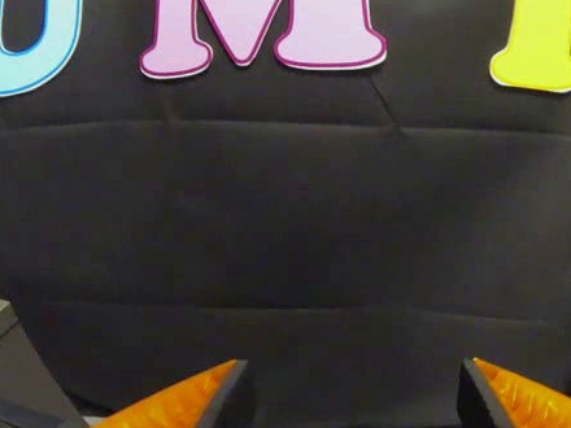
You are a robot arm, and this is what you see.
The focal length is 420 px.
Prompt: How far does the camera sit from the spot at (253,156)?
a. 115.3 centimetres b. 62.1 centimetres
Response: b. 62.1 centimetres

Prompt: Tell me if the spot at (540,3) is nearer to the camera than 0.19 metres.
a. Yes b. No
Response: b. No

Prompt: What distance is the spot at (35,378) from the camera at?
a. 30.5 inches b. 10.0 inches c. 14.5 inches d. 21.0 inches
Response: b. 10.0 inches

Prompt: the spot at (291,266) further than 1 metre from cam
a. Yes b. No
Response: b. No

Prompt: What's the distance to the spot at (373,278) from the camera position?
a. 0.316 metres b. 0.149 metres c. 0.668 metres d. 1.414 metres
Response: c. 0.668 metres

